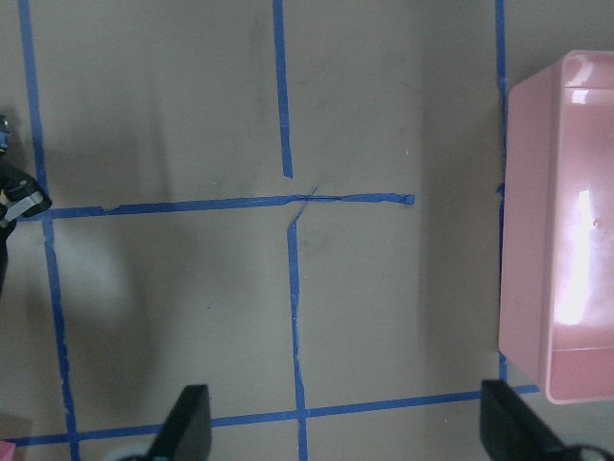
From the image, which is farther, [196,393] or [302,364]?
[302,364]

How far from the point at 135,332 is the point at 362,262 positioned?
249mm

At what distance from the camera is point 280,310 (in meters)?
0.477

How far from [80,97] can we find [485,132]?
41.7cm

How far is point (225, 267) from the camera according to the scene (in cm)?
46.6

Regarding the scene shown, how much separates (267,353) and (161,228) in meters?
0.174

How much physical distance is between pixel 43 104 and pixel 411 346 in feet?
1.485

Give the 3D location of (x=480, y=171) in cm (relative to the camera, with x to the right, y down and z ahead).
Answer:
(18.7, -6.6, 48.4)

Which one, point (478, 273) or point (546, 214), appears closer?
point (546, 214)

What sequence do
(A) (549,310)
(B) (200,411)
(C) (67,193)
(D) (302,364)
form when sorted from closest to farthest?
(B) (200,411), (A) (549,310), (C) (67,193), (D) (302,364)

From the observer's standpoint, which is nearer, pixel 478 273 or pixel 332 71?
pixel 332 71

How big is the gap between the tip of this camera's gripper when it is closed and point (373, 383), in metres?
0.360

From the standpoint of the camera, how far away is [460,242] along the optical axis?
0.490 metres

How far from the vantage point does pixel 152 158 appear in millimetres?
445

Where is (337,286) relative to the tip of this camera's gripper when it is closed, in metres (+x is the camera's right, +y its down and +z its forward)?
(0.019, 0.001, 0.321)

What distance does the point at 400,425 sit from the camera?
0.506 meters

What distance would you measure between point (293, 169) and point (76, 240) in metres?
0.230

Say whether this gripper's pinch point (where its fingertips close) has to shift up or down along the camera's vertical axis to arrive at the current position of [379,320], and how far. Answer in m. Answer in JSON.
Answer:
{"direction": "down", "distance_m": 0.039}

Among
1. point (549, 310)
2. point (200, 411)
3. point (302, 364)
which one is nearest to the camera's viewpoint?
point (200, 411)

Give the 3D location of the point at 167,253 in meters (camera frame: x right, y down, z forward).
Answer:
(-0.145, 0.022, 0.457)

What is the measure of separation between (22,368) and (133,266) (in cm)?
15.6

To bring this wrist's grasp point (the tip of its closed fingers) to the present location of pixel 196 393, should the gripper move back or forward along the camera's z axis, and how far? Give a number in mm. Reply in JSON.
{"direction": "back", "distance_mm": 23}

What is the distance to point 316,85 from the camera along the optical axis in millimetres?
455

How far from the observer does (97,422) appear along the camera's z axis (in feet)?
1.540

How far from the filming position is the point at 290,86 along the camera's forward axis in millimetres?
452

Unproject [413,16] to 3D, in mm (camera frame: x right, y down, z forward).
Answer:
(109, -222, 458)

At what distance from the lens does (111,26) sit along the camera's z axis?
42.7 centimetres
